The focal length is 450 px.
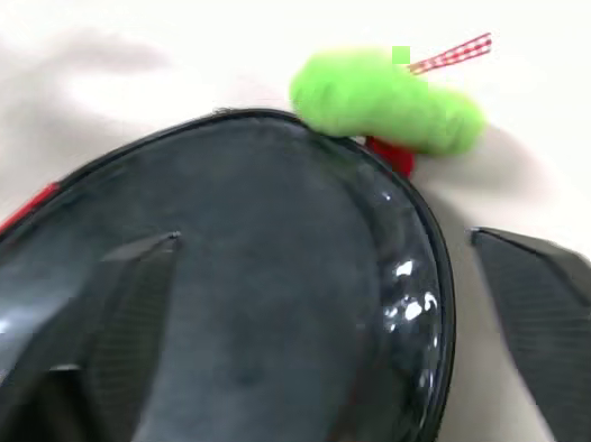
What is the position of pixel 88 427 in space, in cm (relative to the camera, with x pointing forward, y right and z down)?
(6.4, -3.0, 3.0)

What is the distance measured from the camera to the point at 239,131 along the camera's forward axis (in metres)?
0.187

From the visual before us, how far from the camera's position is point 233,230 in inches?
6.51

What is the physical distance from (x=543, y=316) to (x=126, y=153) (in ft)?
0.571

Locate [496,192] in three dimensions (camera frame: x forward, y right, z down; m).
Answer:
(0.174, 0.078, -0.011)

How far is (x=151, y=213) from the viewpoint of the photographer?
0.583ft

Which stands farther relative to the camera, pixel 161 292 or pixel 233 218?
pixel 233 218

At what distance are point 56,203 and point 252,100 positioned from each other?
0.106 metres

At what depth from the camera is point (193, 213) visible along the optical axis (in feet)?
0.568

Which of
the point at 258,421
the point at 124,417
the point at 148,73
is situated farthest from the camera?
the point at 148,73

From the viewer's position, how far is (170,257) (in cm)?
10.5

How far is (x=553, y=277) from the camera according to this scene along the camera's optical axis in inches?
2.96

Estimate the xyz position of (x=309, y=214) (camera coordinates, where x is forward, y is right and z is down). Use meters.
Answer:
(0.160, 0.005, -0.002)

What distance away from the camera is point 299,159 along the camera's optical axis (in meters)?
0.170

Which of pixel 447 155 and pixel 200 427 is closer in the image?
pixel 200 427

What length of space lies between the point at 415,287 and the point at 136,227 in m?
0.109

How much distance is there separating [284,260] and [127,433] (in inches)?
3.51

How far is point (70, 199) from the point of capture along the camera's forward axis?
0.619 ft

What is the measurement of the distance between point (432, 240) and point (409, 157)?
0.054m

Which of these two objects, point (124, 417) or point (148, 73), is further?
point (148, 73)

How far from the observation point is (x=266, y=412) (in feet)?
0.418

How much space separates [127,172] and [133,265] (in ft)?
0.410

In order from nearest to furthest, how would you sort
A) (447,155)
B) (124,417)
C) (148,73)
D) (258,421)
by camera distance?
(124,417), (258,421), (447,155), (148,73)
